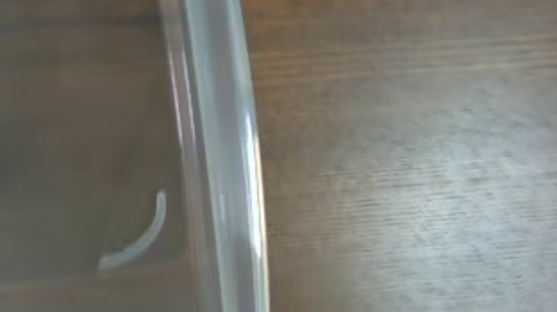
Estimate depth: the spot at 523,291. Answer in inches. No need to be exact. 10 inches
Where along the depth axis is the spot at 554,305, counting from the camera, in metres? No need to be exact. 0.26 metres
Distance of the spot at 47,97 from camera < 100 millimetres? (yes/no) No
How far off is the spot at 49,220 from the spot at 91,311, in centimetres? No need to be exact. 5 centimetres
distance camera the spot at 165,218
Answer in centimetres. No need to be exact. 21 centimetres
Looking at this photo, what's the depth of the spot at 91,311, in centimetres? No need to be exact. 22 centimetres
